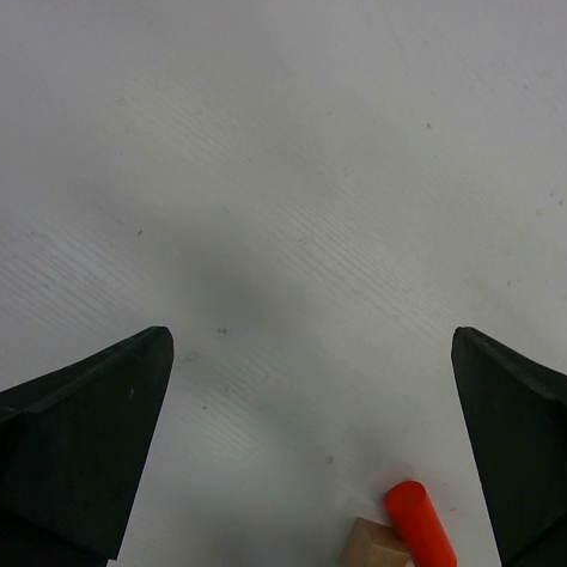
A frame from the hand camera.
**Question:** Is the red cylinder near (x=419, y=529) currently positioned left of the claw? Yes or no?
**Answer:** no

**Question:** gripper close to the tan block near (x=376, y=546): should it move right or left to back off?
**Answer:** left

